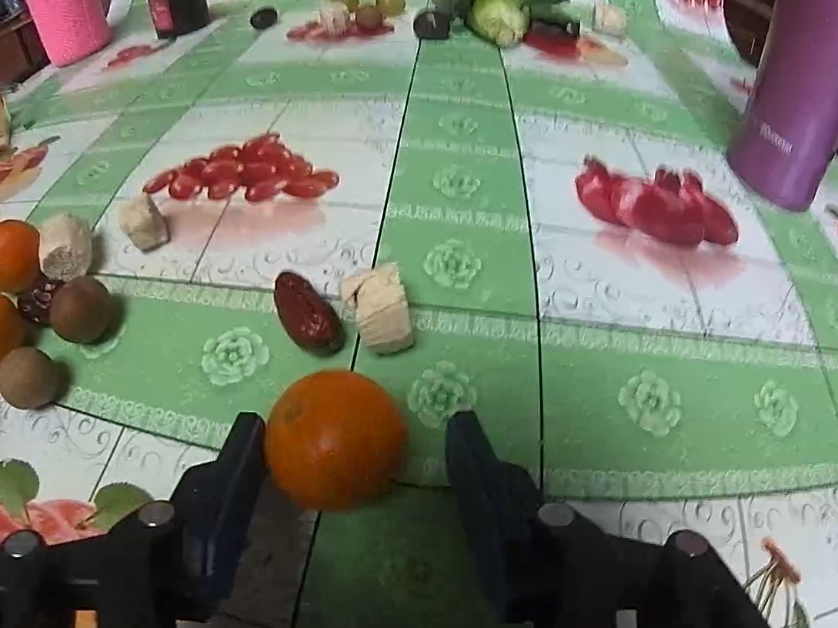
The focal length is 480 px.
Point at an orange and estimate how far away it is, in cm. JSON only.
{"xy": [335, 436], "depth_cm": 9.8}
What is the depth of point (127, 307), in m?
0.164
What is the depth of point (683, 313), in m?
0.142
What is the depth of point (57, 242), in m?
0.163
